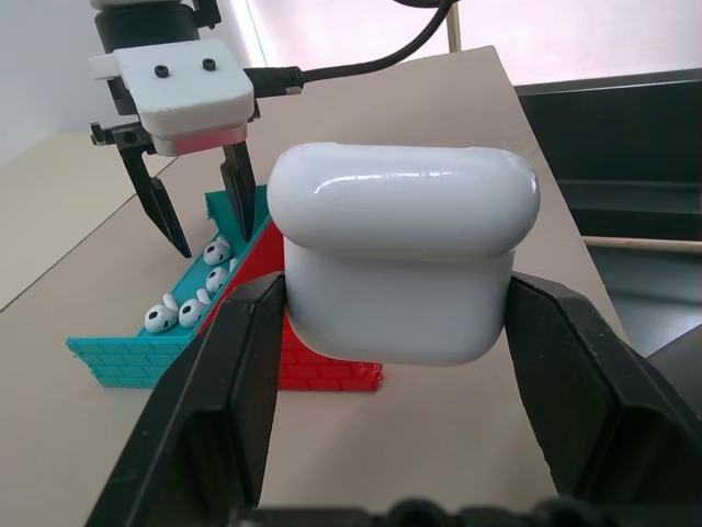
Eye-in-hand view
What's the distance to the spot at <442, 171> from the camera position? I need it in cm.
7.8 cm

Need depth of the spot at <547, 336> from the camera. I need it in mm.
76 mm

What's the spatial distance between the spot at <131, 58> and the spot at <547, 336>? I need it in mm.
184 mm

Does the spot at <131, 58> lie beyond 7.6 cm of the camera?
yes

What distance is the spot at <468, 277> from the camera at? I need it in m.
0.088 m

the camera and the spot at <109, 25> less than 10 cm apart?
no

